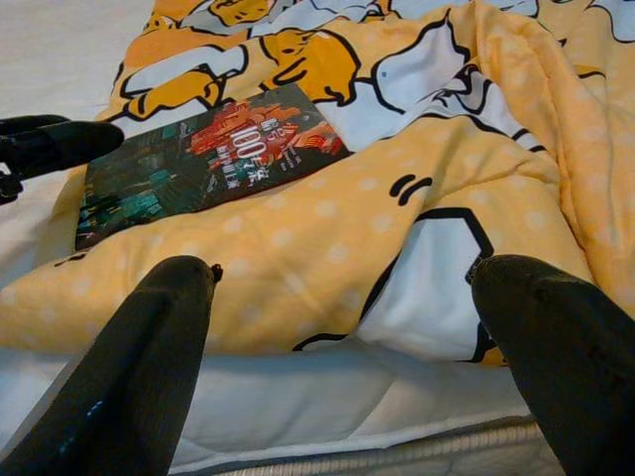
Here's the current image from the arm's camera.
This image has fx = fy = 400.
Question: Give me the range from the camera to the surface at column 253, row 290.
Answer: About 202 millimeters

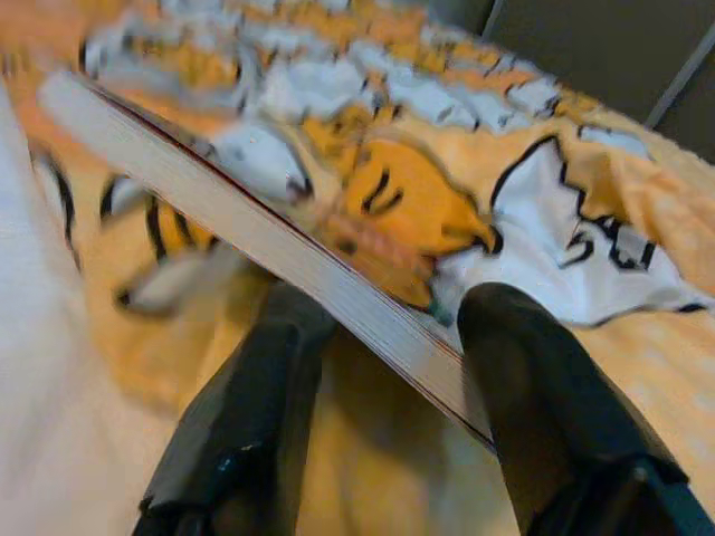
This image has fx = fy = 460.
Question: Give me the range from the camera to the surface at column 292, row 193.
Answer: About 297 millimeters

